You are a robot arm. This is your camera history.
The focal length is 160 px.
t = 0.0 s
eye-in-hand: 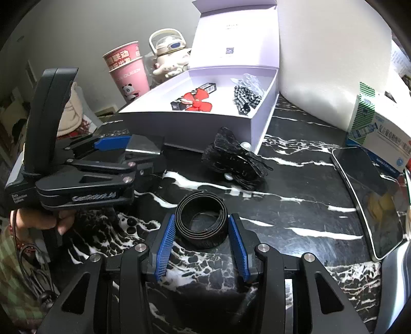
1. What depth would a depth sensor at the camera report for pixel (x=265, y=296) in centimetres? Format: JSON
{"estimate_cm": 4.5}
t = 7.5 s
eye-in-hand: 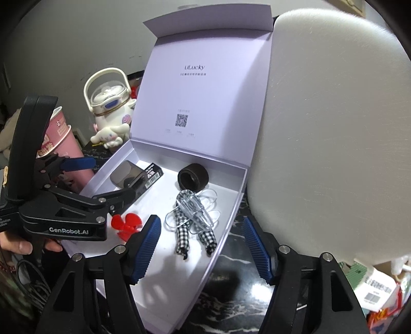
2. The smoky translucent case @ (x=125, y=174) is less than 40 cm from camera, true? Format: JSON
{"estimate": true}
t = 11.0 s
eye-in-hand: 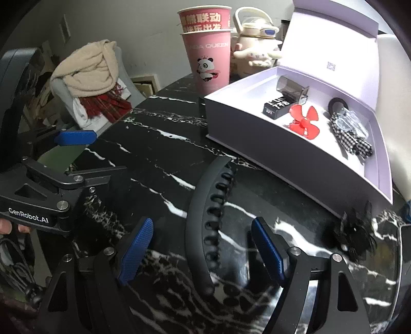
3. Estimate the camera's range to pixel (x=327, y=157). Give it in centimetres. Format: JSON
{"estimate_cm": 9.7}
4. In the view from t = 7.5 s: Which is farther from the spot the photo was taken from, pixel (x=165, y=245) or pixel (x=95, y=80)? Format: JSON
{"estimate": "pixel (x=95, y=80)"}
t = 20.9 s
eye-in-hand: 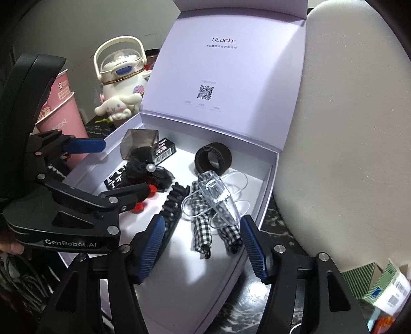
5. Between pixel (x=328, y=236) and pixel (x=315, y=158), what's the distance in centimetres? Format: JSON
{"estimate_cm": 8.3}
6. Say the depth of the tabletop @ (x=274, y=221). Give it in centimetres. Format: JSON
{"estimate_cm": 17.6}
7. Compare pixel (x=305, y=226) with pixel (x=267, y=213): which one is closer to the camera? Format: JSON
{"estimate": "pixel (x=305, y=226)"}
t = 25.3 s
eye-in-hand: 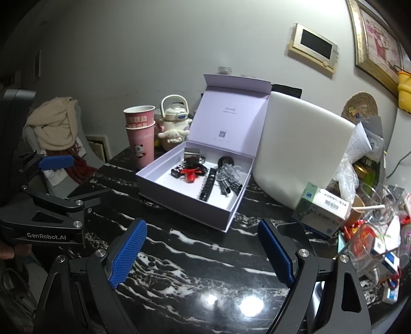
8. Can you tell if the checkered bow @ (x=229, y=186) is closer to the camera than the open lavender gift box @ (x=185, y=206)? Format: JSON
{"estimate": false}
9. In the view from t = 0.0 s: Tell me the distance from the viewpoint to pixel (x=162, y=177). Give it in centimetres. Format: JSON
{"estimate_cm": 18.8}
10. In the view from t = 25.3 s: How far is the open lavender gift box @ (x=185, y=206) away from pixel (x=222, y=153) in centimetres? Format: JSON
{"estimate_cm": 22.1}
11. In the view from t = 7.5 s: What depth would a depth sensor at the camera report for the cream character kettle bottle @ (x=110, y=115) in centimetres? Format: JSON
{"estimate_cm": 24.3}
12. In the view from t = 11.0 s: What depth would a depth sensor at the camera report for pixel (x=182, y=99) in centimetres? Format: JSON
{"estimate_cm": 28.9}
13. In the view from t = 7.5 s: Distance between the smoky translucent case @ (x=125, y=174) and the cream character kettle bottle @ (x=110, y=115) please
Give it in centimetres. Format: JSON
{"estimate_cm": 12.5}
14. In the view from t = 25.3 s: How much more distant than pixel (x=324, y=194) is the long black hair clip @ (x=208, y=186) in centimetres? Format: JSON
{"estimate_cm": 10.8}
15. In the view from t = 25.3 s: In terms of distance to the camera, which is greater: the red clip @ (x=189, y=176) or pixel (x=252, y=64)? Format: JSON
{"estimate": "pixel (x=252, y=64)"}
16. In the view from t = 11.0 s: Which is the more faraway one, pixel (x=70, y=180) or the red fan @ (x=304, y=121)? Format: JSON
{"estimate": "red fan @ (x=304, y=121)"}
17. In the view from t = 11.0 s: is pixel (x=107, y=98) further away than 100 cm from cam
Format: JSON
{"estimate": false}
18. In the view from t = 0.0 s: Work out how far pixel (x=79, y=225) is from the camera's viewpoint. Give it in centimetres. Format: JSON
{"estimate_cm": 16.4}
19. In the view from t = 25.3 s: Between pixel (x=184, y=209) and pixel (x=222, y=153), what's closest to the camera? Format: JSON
{"estimate": "pixel (x=184, y=209)"}
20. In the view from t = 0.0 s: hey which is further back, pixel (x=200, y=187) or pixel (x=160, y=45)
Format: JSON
{"estimate": "pixel (x=160, y=45)"}
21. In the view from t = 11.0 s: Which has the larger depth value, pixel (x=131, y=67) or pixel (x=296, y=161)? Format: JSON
{"estimate": "pixel (x=131, y=67)"}
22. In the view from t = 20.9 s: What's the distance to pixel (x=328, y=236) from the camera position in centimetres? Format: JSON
{"estimate_cm": 11.6}
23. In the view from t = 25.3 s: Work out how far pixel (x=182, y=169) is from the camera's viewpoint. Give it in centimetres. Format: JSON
{"estimate_cm": 42.2}
